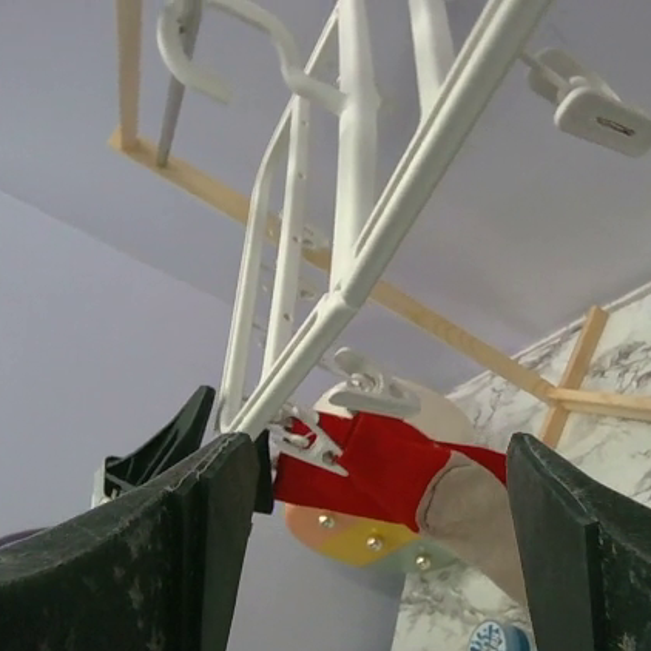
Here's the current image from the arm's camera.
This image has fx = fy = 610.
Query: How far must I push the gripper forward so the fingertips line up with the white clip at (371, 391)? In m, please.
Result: 0.121
